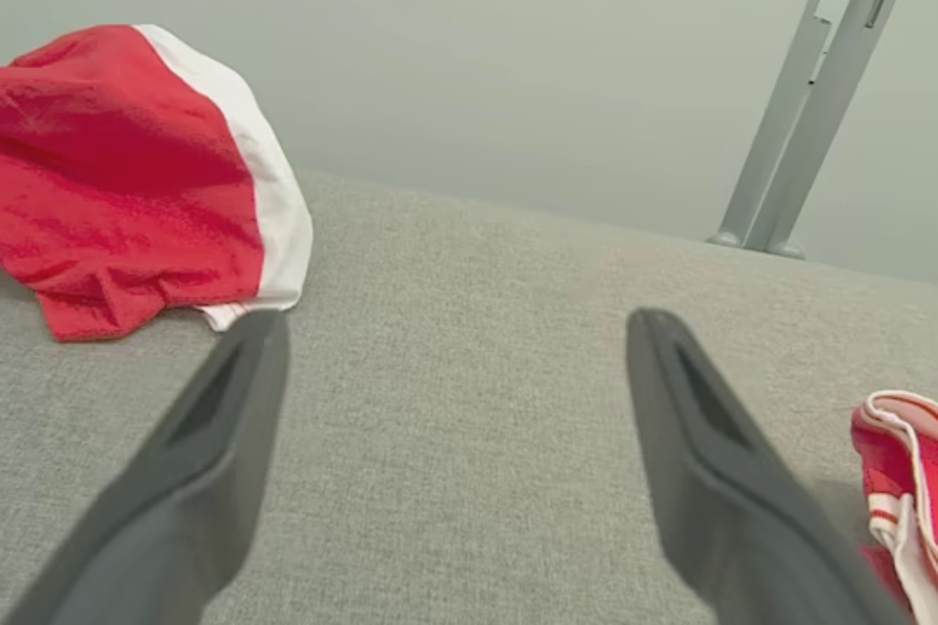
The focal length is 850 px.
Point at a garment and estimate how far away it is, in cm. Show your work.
Pixel: (87, 153)
Edges: (7, 65), (79, 337)
Apparent span = sqrt((79 - 7)^2 + (337 - 65)^2) = 281 px
True span ≈ 11.6 cm
Depth = focal length * true span / apparent span = 850 * 11.6 / 281 = 35.1 cm
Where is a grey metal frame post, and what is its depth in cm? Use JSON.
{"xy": [813, 92], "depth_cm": 80.8}
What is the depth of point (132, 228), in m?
0.368
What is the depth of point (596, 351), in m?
0.392
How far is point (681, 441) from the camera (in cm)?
8.4
